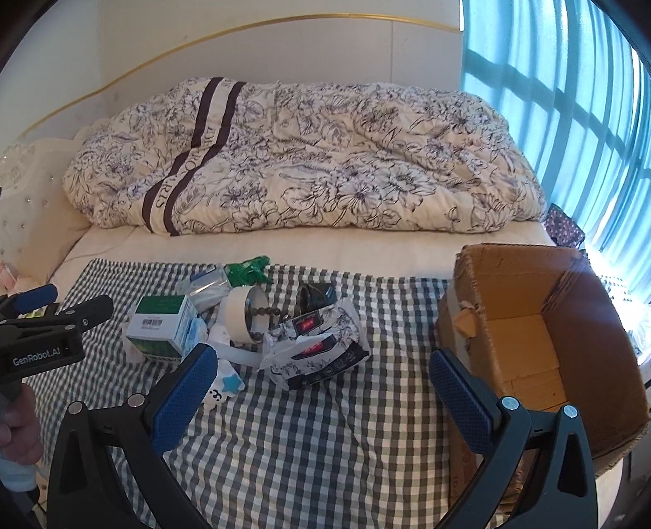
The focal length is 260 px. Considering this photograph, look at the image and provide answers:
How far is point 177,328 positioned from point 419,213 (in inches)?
17.55

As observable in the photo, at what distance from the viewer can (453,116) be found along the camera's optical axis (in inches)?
21.56

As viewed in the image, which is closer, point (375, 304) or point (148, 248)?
point (375, 304)

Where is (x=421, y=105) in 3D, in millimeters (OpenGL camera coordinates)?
(268, 445, -577)

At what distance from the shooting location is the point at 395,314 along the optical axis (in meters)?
0.359

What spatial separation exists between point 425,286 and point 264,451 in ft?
1.071

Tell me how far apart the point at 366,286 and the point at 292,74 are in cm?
104.5

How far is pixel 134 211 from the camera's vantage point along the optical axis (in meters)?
0.544

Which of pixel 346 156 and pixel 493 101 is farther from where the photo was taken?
pixel 493 101

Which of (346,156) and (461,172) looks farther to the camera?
(346,156)

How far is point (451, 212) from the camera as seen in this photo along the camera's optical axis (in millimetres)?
443

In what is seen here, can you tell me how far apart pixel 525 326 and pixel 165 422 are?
44.3 centimetres

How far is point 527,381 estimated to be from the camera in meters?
0.245

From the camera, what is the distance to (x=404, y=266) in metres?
0.431

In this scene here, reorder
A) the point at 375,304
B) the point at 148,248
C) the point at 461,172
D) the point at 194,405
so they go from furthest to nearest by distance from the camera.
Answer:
the point at 148,248 > the point at 461,172 > the point at 375,304 > the point at 194,405

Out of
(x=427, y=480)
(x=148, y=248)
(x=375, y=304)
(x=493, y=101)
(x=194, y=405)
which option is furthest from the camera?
(x=493, y=101)

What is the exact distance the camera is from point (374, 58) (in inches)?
32.50

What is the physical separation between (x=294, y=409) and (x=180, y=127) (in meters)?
0.859

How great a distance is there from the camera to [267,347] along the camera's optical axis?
29.1 centimetres

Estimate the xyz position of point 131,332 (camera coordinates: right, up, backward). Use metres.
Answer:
(-0.264, -0.090, -0.265)

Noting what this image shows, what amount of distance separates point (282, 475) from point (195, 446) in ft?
0.378

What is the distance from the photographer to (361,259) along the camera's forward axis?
0.452m

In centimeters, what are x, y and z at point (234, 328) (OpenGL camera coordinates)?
(-11.4, -8.0, -29.9)
